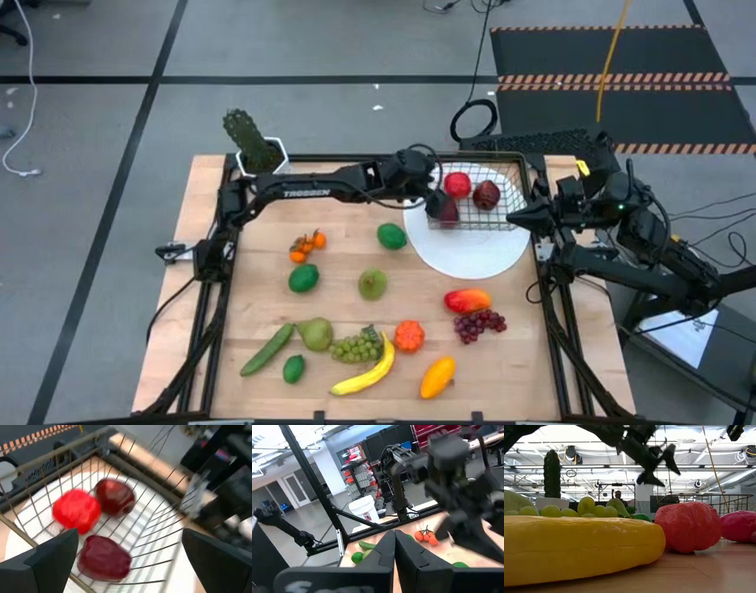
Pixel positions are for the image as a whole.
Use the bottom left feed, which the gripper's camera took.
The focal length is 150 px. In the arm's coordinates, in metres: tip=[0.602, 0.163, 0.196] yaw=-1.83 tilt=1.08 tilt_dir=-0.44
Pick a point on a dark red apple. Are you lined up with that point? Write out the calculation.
Dark red apple: pixel (115, 496)
Spot straight below the gripper: (86, 590)
Offset right in the image ≈ 0.020 m
Offset up in the image ≈ 0.139 m
Image right, in the arm's axes = (cos(yaw), sin(yaw)) = (cos(-1.83), sin(-1.83)) = (-0.256, -0.967)
Image up, in the arm's axes = (-sin(yaw), cos(yaw)) = (0.967, -0.256)
Move = offset right × image right + offset up × image up = 0.020 × (-0.256, -0.967) + 0.139 × (0.967, -0.256) = (0.129, -0.055) m
Goal = tip + move = (0.602, 0.163) + (0.129, -0.055) = (0.731, 0.108) m
Length of the move = √(0.129² + (-0.055)²) = 0.140 m
Lined up (within 0.02 m)? 0.140 ≥ 0.02, so no
